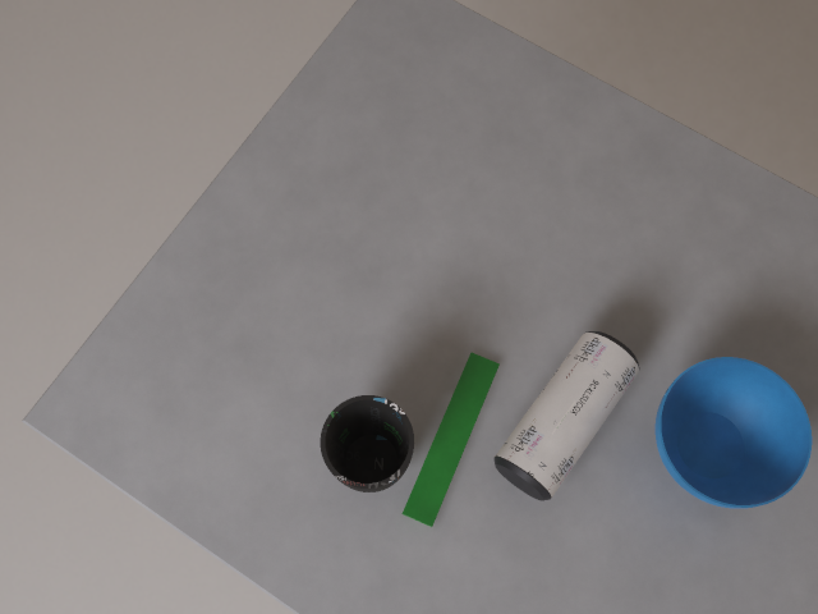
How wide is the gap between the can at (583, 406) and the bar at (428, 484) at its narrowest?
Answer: Roughly 2.8 centimetres
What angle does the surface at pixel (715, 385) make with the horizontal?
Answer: Roughly 58°
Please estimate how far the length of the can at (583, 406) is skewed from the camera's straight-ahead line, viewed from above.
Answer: Roughly 37°
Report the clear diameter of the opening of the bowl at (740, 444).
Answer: Roughly 11.0 centimetres
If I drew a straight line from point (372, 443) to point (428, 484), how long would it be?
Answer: Roughly 5.6 centimetres
